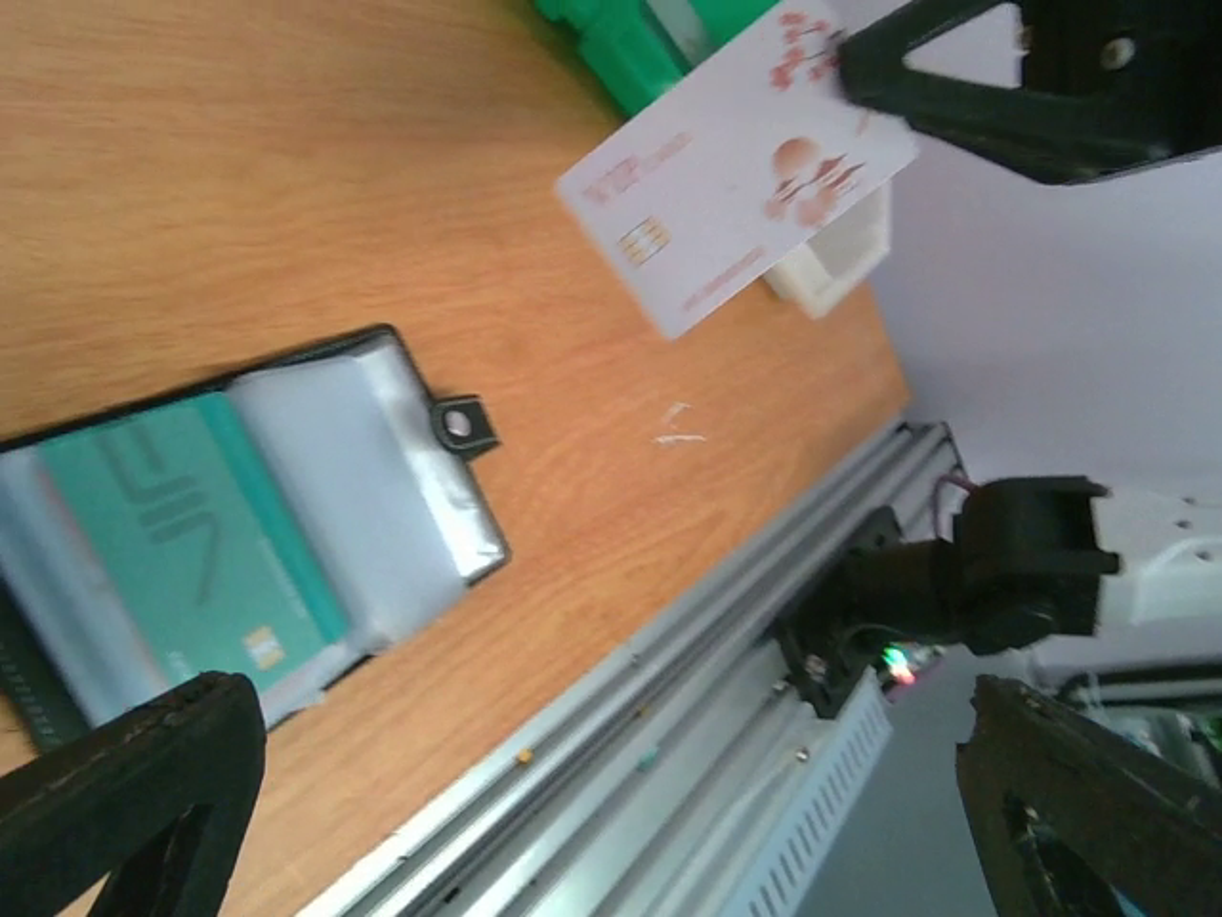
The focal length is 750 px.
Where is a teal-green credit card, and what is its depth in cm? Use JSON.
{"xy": [167, 488], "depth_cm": 20.7}
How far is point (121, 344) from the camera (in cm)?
21.9
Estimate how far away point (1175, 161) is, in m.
0.18
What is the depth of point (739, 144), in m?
0.20
